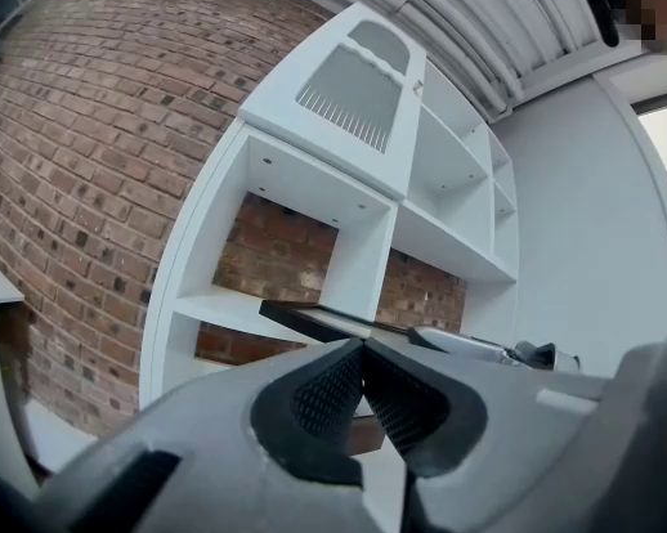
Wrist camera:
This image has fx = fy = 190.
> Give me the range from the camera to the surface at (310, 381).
7.0 cm
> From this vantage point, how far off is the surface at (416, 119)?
33.0 cm
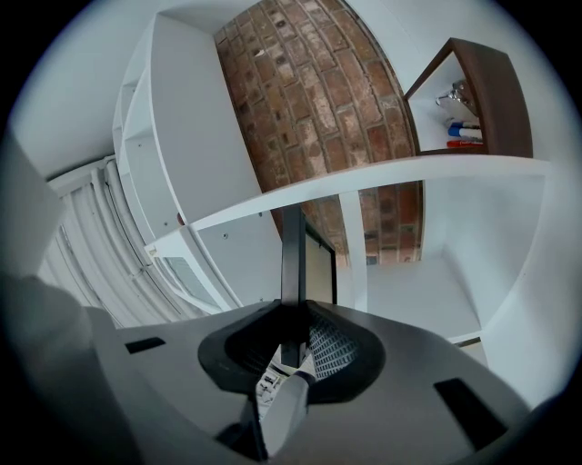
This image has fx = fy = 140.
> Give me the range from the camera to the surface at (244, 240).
29.9 cm
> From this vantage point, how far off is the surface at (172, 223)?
40.4 cm
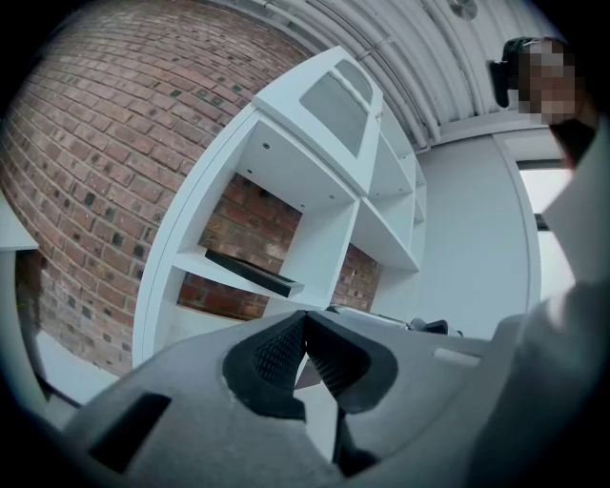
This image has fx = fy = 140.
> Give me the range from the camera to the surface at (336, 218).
34.3 cm
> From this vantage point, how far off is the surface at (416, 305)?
83.1 cm
